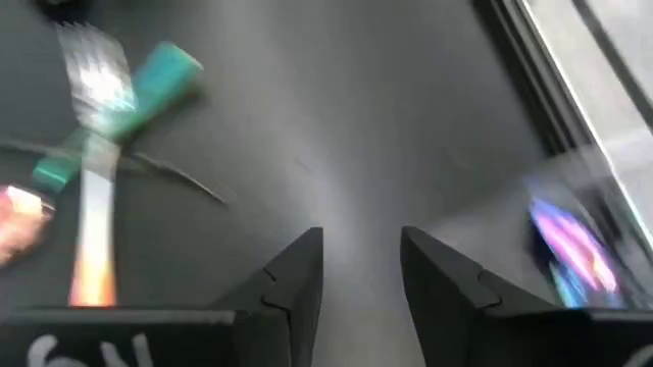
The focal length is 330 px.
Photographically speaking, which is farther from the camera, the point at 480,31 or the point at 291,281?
the point at 480,31

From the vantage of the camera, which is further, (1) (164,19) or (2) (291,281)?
(1) (164,19)

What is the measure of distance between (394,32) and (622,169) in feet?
0.727

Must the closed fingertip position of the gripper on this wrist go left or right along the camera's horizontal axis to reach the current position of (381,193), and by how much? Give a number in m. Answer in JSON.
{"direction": "right", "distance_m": 0.028}

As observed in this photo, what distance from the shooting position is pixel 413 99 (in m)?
0.280

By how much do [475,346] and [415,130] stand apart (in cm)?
22.8

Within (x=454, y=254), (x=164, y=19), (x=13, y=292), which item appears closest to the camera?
(x=454, y=254)

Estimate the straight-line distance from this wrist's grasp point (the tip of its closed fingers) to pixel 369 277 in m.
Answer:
0.138

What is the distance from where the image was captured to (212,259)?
228 mm

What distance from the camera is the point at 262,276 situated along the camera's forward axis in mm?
69

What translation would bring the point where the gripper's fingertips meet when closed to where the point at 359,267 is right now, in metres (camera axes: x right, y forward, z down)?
(0.010, 0.129, 0.042)

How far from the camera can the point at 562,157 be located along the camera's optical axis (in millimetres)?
281

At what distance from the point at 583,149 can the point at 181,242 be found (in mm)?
333

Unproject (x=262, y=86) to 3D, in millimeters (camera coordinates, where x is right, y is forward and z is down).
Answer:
(-56, 267, -79)

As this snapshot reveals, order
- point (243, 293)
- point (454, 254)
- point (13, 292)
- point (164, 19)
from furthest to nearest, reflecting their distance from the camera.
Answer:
1. point (164, 19)
2. point (13, 292)
3. point (454, 254)
4. point (243, 293)

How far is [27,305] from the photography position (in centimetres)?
20.8

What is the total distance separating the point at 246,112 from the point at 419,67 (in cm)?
15.4

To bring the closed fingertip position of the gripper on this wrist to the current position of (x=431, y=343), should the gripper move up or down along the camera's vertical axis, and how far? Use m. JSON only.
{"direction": "down", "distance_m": 0.021}

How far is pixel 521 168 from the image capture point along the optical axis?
27.4 centimetres

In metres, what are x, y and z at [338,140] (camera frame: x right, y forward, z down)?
(0.005, 0.263, -0.034)

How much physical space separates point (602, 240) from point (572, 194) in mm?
41

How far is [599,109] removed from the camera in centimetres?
28.4

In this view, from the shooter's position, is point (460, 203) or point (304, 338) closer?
point (304, 338)

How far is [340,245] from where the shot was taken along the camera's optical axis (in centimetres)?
24.1

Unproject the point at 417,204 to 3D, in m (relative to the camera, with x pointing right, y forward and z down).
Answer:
(0.067, 0.256, 0.016)

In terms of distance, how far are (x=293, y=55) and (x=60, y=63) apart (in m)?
0.179

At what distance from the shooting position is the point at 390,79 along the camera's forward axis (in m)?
0.283
